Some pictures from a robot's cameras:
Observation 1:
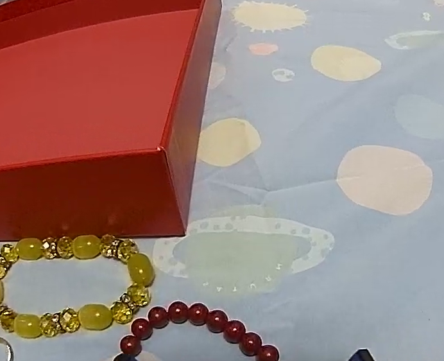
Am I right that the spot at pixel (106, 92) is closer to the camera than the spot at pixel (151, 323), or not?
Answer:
No
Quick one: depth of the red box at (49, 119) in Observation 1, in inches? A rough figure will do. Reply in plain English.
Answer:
Its depth is about 10 inches.
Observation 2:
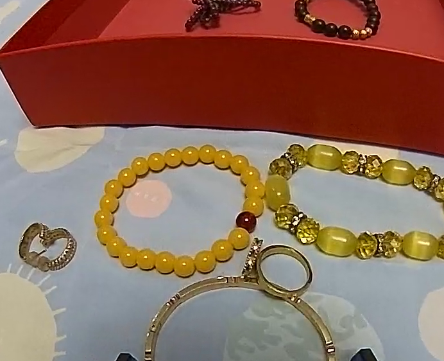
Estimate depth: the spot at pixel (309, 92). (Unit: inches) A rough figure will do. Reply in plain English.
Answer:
It's 6 inches away.
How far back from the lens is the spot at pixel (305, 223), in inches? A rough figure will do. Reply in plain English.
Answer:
The depth is 6 inches.
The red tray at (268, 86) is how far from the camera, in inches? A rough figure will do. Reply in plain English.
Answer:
About 6 inches from the camera.
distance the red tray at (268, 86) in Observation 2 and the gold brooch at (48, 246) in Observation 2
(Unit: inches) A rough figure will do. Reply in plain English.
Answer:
I get 4 inches.
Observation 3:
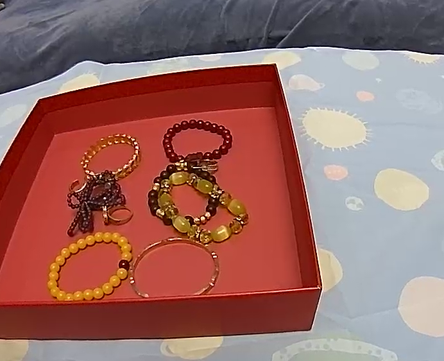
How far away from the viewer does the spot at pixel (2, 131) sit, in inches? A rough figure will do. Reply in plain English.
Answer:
Somewhere near 18 inches.
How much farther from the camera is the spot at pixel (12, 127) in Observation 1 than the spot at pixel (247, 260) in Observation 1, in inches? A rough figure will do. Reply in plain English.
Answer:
The spot at pixel (12, 127) in Observation 1 sits 4 inches further back.
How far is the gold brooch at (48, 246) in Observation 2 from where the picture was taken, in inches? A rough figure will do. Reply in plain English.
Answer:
That's 6 inches.
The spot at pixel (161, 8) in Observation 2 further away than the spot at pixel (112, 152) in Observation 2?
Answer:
Yes
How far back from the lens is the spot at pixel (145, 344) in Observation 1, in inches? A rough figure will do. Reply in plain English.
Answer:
Roughly 5 inches from the viewpoint.
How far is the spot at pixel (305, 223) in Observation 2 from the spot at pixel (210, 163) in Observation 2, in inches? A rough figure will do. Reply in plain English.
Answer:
2 inches or so.
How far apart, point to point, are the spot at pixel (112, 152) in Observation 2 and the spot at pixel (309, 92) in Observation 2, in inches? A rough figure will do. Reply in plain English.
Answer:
The distance is about 4 inches.
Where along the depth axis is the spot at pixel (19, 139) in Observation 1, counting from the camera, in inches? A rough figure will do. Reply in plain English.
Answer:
Depth: 9 inches.
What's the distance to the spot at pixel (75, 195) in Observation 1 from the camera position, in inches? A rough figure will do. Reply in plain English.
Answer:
Close to 6 inches.
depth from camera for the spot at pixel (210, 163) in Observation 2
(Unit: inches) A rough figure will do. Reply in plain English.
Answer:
Looks like 7 inches.
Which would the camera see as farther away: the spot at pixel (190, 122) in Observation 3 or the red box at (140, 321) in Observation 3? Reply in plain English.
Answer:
The farther one is the spot at pixel (190, 122) in Observation 3.
